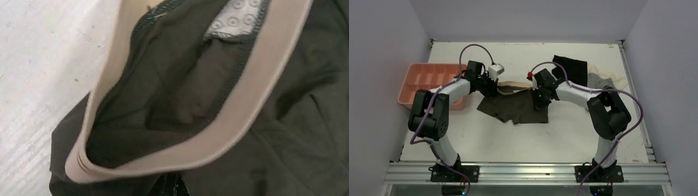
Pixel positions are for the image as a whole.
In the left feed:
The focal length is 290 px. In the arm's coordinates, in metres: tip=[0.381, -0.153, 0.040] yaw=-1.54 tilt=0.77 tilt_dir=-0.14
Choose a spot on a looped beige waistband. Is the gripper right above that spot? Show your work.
Looped beige waistband: at (260, 90)
Spot straight below the gripper: (167, 166)
Gap right in the image ≈ 0.049 m
Gap up in the image ≈ 0.045 m
Image right, in the arm's axes = (cos(yaw), sin(yaw)) = (cos(-1.54), sin(-1.54)) = (0.031, -1.000)
Image up, in the arm's axes = (-sin(yaw), cos(yaw)) = (1.000, 0.031)
Move = gap right × image right + gap up × image up = 0.049 × (0.031, -1.000) + 0.045 × (1.000, 0.031) = (0.047, -0.048) m
New position = tip + move = (0.381, -0.153) + (0.047, -0.048) = (0.428, -0.201) m
Distance to move = √(0.047² + (-0.048)²) = 0.067 m
Lined up (within 0.02 m)? 0.067 ≥ 0.02, so no
